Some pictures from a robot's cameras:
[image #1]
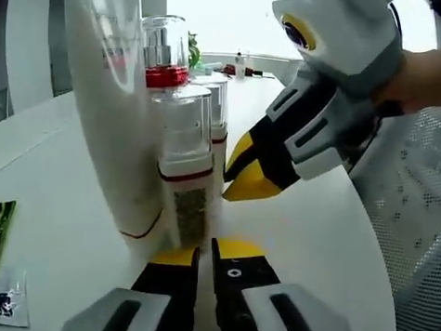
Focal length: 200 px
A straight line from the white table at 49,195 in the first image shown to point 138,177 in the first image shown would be 7 inches long.
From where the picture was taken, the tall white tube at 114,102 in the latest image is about 3 inches away.
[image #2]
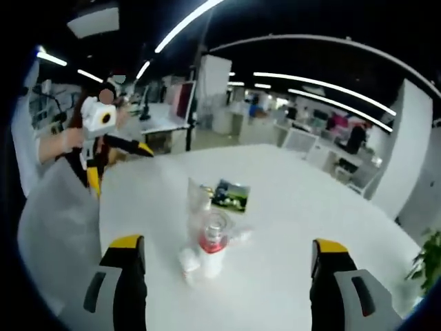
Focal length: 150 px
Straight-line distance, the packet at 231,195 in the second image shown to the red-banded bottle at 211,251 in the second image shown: 12 inches.
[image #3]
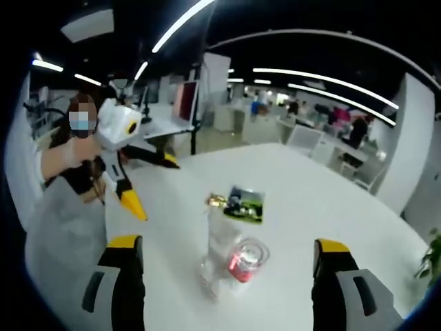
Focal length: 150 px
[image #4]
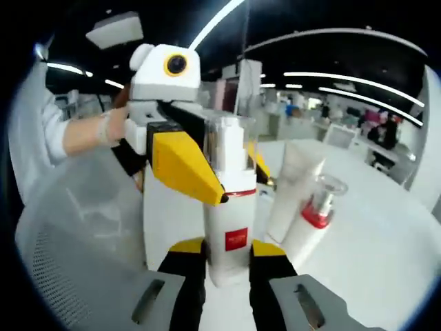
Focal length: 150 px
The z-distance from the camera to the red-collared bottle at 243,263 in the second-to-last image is 6 inches.
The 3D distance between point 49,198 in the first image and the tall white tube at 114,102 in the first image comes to 8 inches.
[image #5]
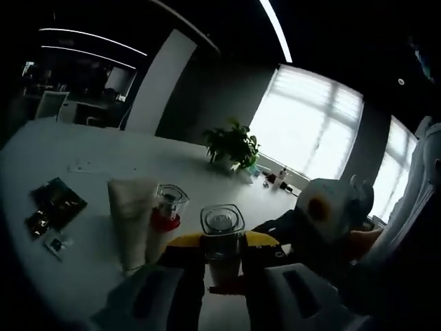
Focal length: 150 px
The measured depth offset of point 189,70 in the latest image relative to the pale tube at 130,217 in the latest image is 126 inches.
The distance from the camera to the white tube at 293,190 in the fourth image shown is 7 inches.
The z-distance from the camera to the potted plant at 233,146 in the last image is 37 inches.
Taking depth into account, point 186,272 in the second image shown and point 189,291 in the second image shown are 2 inches apart.
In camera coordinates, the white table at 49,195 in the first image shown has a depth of 7 inches.
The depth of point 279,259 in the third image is 12 inches.
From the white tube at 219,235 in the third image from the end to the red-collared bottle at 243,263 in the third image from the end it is 2 inches.
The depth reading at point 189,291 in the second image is 8 inches.
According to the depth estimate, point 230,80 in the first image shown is 38 inches from the camera.
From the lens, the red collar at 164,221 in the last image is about 6 inches away.
